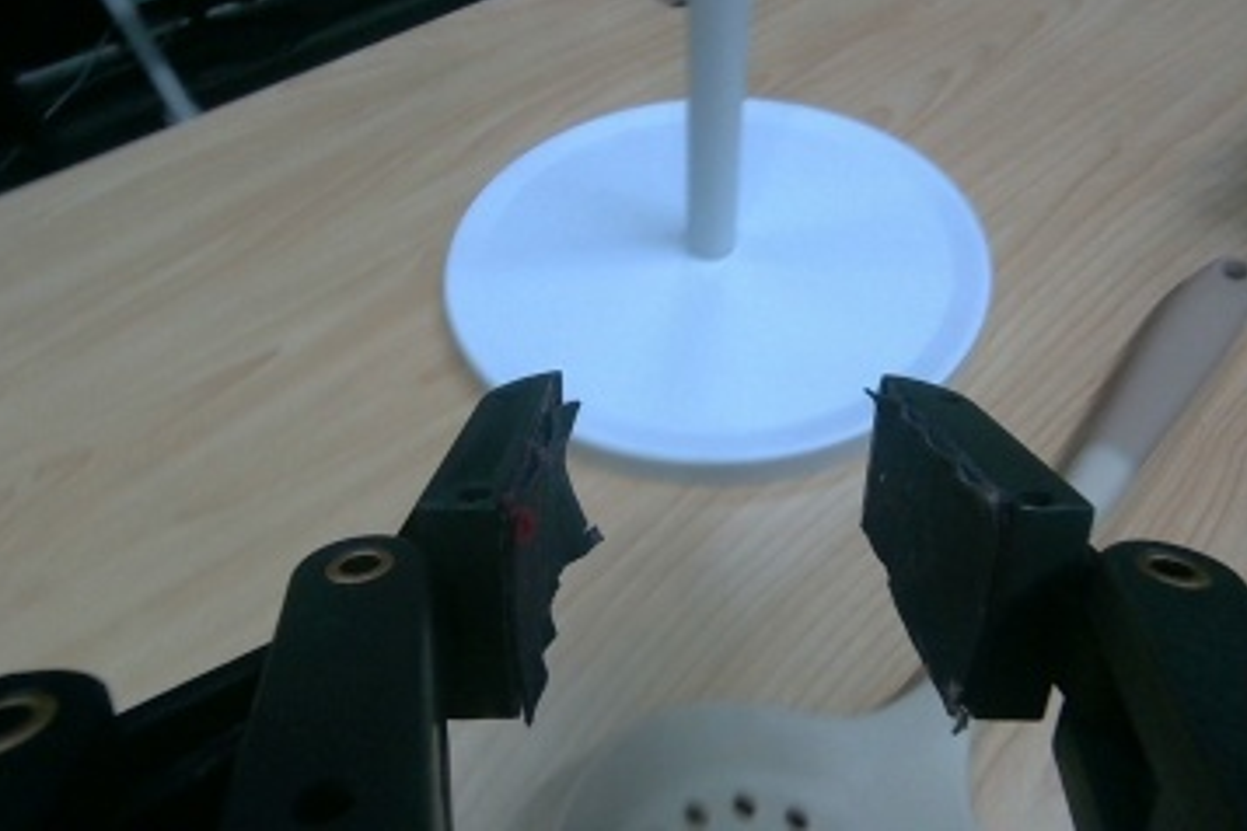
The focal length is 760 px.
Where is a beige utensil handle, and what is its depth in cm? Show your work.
Location: (1196, 319)
Opposite edges: (1126, 357), (1185, 401)
Size in pixels = √((1185 - 1126)² + (401 - 357)²) = 74 px
Physical size ≈ 2.3 cm
Distance = focal length · physical size / size in pixels = 760 · 2.3 / 74 = 23.6 cm
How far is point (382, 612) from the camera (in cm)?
6.4
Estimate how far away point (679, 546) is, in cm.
23.4
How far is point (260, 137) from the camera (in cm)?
38.8
